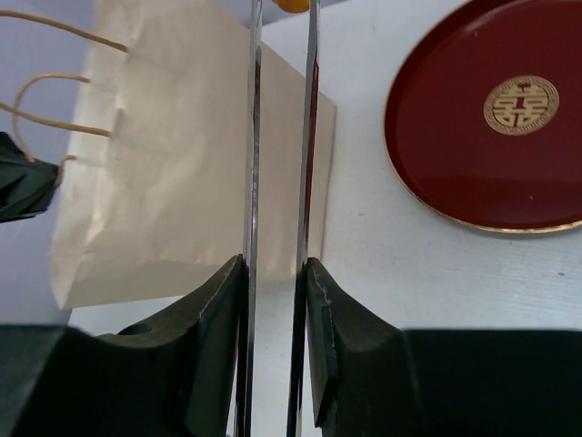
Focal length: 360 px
depth to pixel <222, 395>: 9.1 cm
nearer the camera, pixel <120, 270> or pixel <568, 103>: Pixel <120, 270>
distant one of pixel <445, 137>, pixel <222, 147>: Pixel <445, 137>
distance camera to pixel <210, 341>: 7.8 cm
lens-to-pixel <563, 315> distance: 33.2 cm
pixel <563, 315> ↔ pixel <222, 395> distance: 36.8 cm
true distance pixel <445, 137> to pixel <568, 103>: 12.3 cm
